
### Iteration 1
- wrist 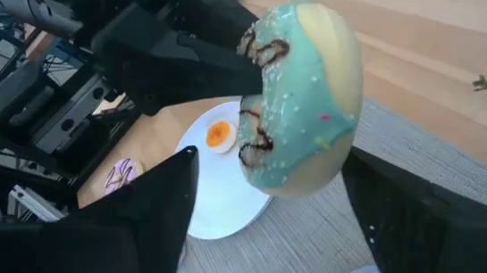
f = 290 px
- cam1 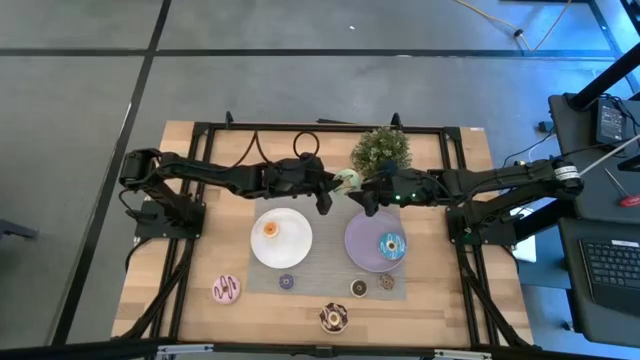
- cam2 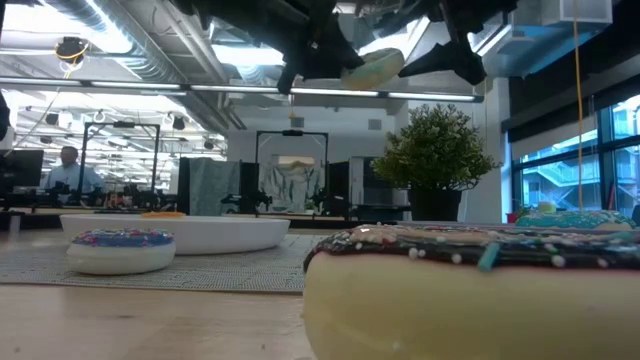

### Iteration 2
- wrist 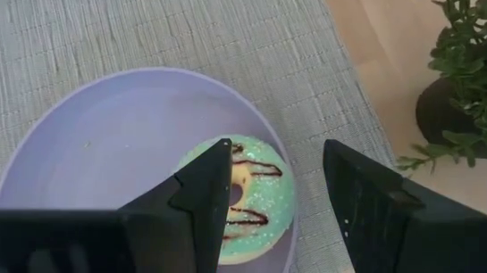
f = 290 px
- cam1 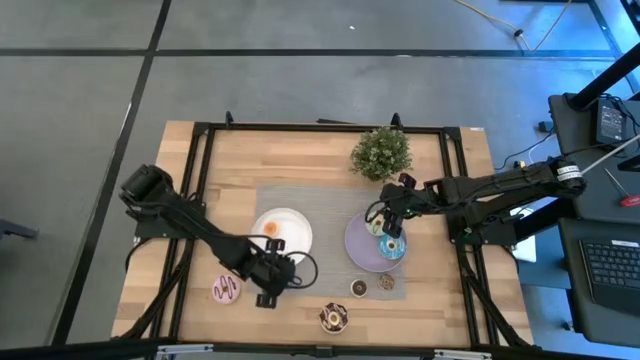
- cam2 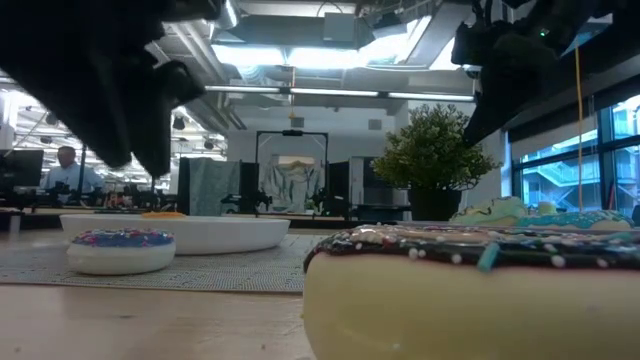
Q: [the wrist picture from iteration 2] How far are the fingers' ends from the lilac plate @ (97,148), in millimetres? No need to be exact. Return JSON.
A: {"estimate_mm": 167}
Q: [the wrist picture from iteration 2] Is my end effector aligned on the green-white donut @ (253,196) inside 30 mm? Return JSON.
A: {"estimate": false}
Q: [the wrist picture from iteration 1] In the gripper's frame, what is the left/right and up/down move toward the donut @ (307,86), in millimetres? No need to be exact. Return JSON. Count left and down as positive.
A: {"left_mm": -9, "down_mm": -31}
